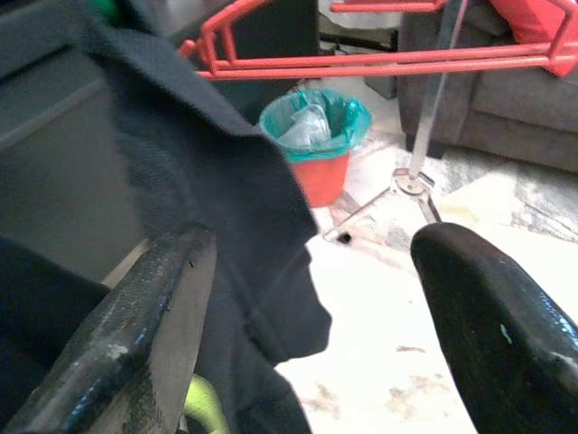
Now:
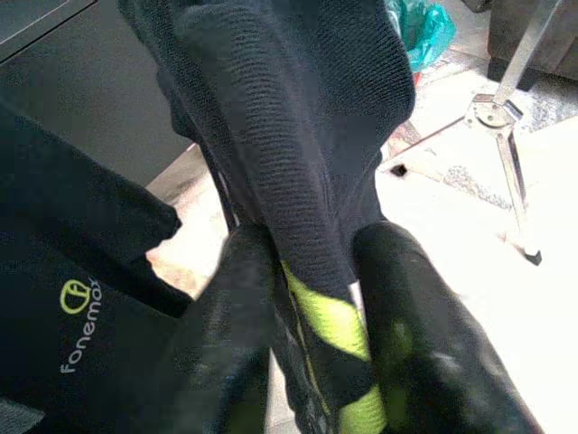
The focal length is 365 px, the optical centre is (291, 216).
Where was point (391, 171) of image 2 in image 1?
[337, 239]
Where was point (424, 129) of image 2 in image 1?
[361, 199]
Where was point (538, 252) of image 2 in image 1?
hidden
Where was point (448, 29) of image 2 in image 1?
[365, 117]
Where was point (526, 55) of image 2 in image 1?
[425, 137]
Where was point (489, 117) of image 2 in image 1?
[409, 187]
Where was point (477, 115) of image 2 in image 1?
[399, 186]
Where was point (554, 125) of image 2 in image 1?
[467, 185]
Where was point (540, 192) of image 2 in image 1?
hidden
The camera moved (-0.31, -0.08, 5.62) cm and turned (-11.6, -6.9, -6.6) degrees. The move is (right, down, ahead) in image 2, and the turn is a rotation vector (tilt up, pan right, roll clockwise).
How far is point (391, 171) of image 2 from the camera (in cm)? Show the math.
In image 1: (337, 239)
Lens distortion: small
Without the rotation = (337, 239) rotated by (11.6, 6.9, 6.6) degrees = (384, 172)
Disparity in x = 384 − 391 = -7 px, too small to triangulate
Depth ≈ 92.1 cm
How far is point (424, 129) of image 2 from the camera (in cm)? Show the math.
In image 1: (361, 199)
Lens distortion: small
Without the rotation = (361, 199) rotated by (11.6, 6.9, 6.6) degrees = (417, 133)
Disparity in x = 417 − 424 = -7 px, too small to triangulate
Depth ≈ 97.4 cm
